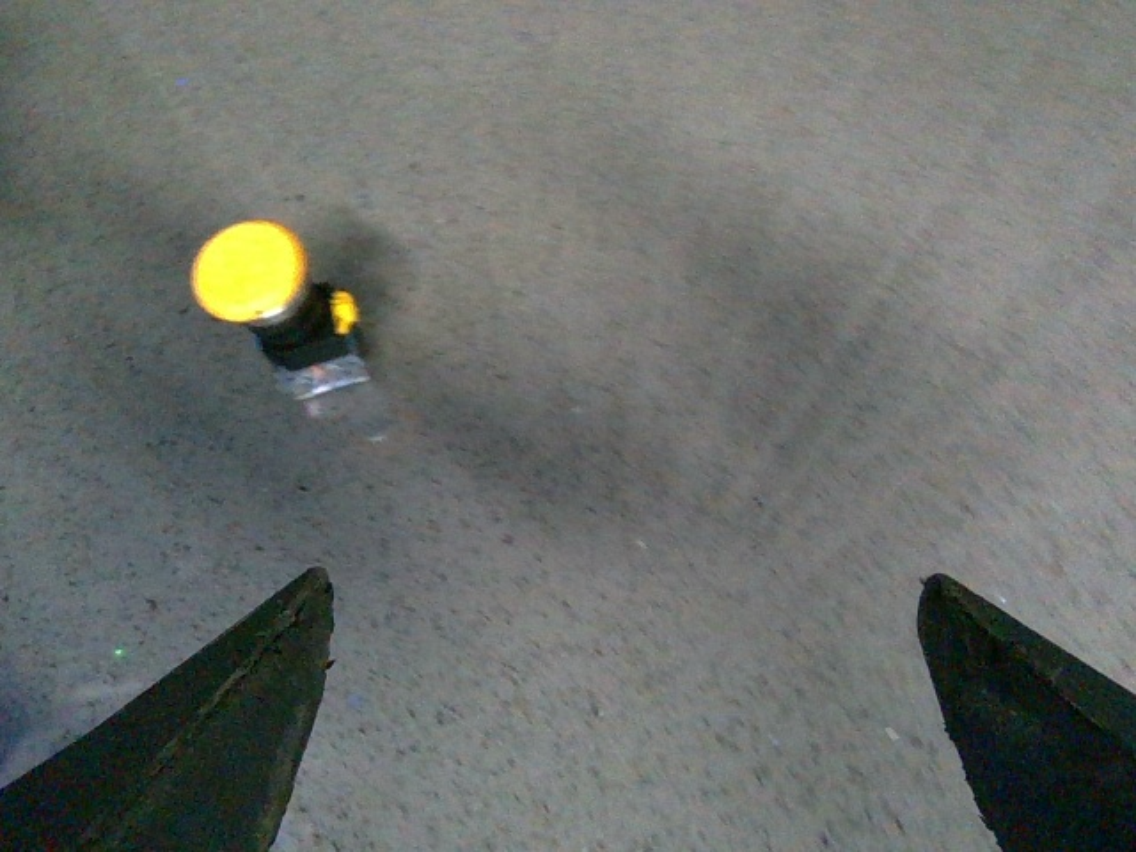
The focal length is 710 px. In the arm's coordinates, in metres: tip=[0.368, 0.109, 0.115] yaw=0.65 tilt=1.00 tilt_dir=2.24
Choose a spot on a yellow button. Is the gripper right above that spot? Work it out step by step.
Yellow button: at (251, 270)
Where the gripper would land: (600, 711)
Error right in the picture ≈ -0.119 m
Error up in the picture ≈ 0.131 m
Picture right, in the arm's axes = (cos(yaw), sin(yaw)) = (cos(0.65), sin(0.65)) = (0.796, 0.605)
Picture up, in the arm's axes = (-sin(yaw), cos(yaw)) = (-0.605, 0.796)
Move = error right * picture right + error up * picture up = -0.119 * (0.796, 0.605) + 0.131 * (-0.605, 0.796) = (-0.174, 0.032) m
Target = tip + move = (0.368, 0.109) + (-0.174, 0.032) = (0.194, 0.141) m
Distance to move = sqrt((-0.174)^2 + 0.032^2) = 0.177 m
Lined up (within 0.02 m)? 0.177 >= 0.02, so no
